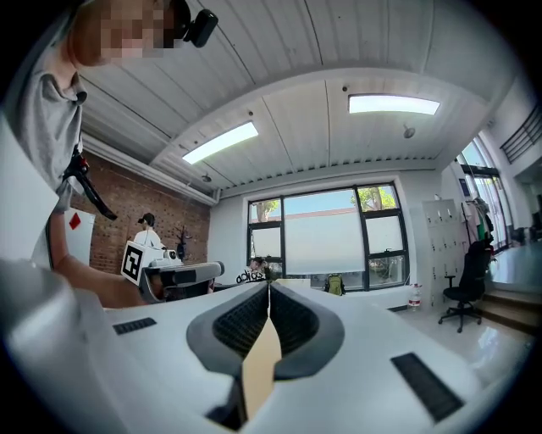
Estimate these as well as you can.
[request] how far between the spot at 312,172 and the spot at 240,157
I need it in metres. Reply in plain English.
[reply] distance from the spot at 312,172 to the spot at 240,157 is roughly 1.48m
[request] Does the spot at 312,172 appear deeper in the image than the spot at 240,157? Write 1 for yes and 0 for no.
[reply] 1
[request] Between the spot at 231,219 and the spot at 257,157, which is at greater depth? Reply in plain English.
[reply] Between the spot at 231,219 and the spot at 257,157, the more distant from the lens is the spot at 231,219.
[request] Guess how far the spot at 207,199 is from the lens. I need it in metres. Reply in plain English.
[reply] In camera coordinates, the spot at 207,199 has a depth of 3.00m.
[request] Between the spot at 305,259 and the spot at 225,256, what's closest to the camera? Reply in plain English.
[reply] When the spot at 305,259 and the spot at 225,256 are compared by distance to the camera, the closer is the spot at 305,259.
